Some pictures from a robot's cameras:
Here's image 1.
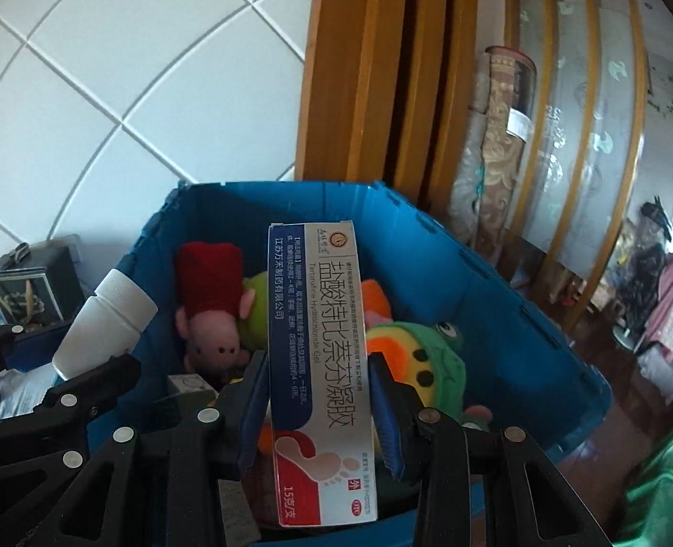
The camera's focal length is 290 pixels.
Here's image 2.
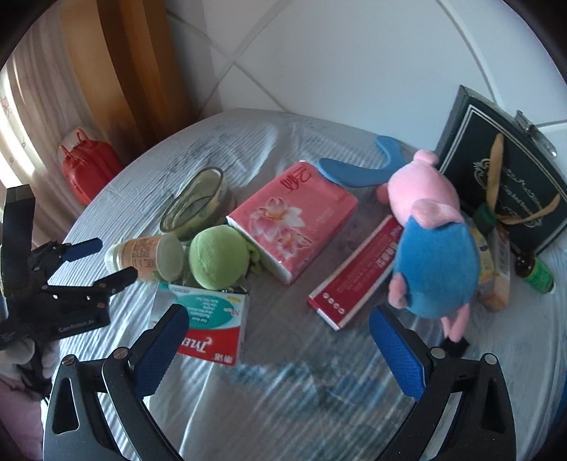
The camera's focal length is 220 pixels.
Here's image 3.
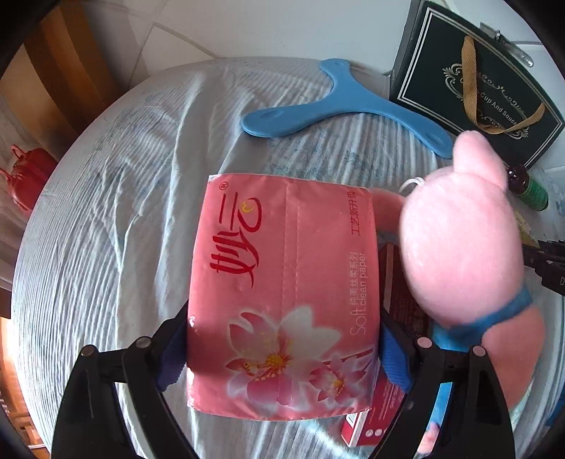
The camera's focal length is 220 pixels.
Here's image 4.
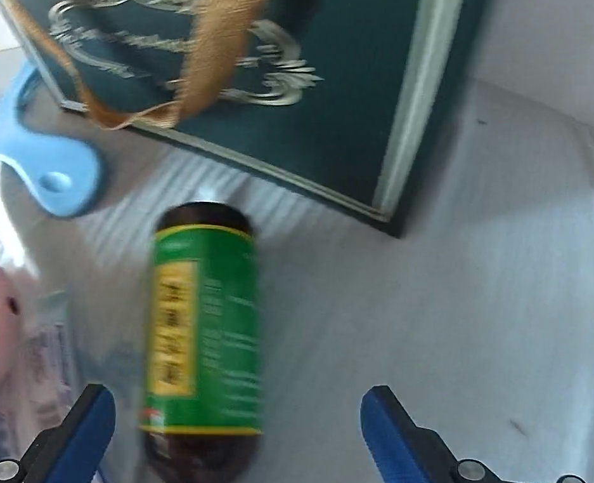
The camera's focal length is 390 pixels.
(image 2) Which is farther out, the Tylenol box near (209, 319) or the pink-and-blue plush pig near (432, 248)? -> the Tylenol box
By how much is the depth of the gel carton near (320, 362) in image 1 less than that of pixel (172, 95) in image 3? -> 14.3 centimetres
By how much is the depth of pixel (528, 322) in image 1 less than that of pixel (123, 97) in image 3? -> 4.2 centimetres
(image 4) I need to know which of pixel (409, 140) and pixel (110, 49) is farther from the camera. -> pixel (110, 49)
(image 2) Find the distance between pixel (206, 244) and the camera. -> 19.9 centimetres
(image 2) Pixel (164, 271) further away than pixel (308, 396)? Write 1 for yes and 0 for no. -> 1
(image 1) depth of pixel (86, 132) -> 42.4 centimetres
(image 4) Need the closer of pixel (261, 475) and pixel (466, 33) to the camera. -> pixel (466, 33)
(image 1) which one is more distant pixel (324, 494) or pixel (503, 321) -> pixel (503, 321)
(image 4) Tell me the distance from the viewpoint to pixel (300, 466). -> 14.5 centimetres
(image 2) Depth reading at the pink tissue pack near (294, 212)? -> 21.2 centimetres
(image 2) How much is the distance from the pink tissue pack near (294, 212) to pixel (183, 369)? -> 19.8 centimetres
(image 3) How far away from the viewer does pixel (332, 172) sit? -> 18.1 centimetres
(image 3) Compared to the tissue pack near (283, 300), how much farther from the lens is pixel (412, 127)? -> 11.1 centimetres
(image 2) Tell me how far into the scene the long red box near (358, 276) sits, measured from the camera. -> 20.3 centimetres
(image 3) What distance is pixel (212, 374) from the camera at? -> 7.6 centimetres
